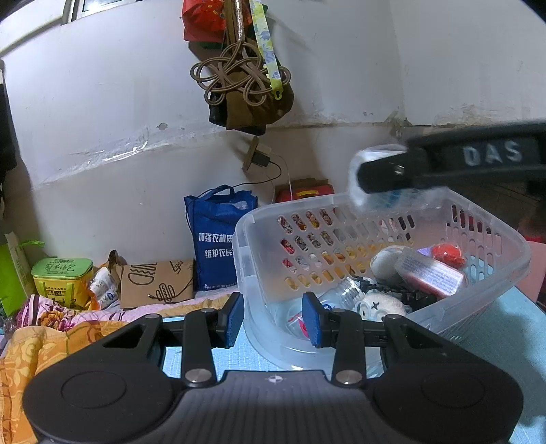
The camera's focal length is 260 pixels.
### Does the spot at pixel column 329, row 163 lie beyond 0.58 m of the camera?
Yes

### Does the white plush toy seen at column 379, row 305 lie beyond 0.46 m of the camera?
No

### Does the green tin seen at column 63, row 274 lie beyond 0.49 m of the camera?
Yes

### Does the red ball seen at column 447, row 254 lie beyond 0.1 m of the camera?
Yes

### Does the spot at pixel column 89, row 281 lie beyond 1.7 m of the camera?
No

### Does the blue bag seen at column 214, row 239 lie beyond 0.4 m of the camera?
Yes

